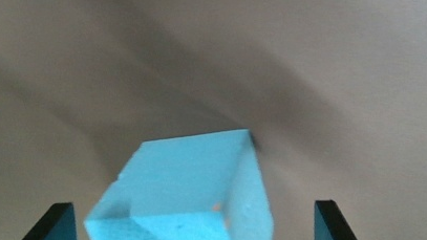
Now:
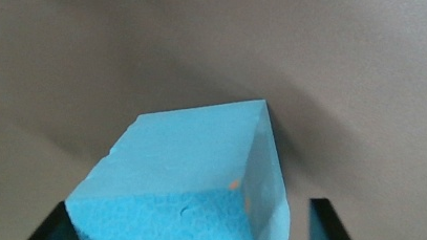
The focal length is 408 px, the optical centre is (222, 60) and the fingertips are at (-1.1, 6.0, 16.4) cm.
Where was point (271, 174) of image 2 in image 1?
[252, 192]
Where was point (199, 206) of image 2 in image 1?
[191, 224]
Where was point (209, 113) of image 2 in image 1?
[200, 142]
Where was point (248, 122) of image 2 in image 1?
[232, 150]
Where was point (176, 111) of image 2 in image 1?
[173, 139]
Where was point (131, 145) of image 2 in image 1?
[136, 171]
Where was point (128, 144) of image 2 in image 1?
[134, 170]
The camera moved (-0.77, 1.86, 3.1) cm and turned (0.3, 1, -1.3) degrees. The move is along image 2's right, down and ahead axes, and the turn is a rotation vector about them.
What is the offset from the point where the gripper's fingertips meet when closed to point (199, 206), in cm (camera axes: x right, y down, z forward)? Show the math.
Match in image 1: (191, 224)
Lens distortion: small
With the camera's turn undone = (191, 224) rotated by (-0.3, -1, 1.3) degrees = (180, 226)
Shift in y = 226 - 206 = 20 px
Pixels from centre = 226 - 60 = 166 px
Depth = (focal length · move down - pixels from centre · move ahead) / shift = (408 · 1.86 - 166 · 3.1) / 20 = (758.88 - 514.6) / 20 = 244.28 / 20 = 12.2 cm
Right of the camera = (x - centre x) · depth / focal length = (199 - 222) · 12.2 / 408 = -0.7 cm
Down from the camera = (y - centre y) · depth / focal length = (206 - 60) · 12.2 / 408 = 4.4 cm
From the fingertips = (right, down, depth) - fingertips = (-0.7, 4.4, 12.2) - (-1.1, 6.0, 16.4) = (0.4, -1.6, -4.2) cm
Would the fingertips close on that exact spot? no
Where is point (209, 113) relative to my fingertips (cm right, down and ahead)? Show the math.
Match in image 1: (200, 142)
Lens distortion: small
With the camera's turn undone = (200, 142) rotated by (-0.3, -1, 1.3) degrees = (191, 144)
Shift in y = 144 - 113 = 31 px
Pixels from centre = 144 - 60 = 84 px
Depth = (focal length · move down - pixels from centre · move ahead) / shift = (408 · 1.86 - 84 · 3.1) / 31 = (758.88 - 260.4) / 31 = 498.48 / 31 = 16.1 cm
Right of the camera = (x - centre x) · depth / focal length = (209 - 222) · 16.1 / 408 = -0.5 cm
Down from the camera = (y - centre y) · depth / focal length = (113 - 60) · 16.1 / 408 = 2.1 cm
From the fingertips = (right, down, depth) - fingertips = (-0.5, 2.1, 16.1) - (-1.1, 6.0, 16.4) = (0.6, -3.9, -0.3) cm
Would the fingertips close on that exact spot? no
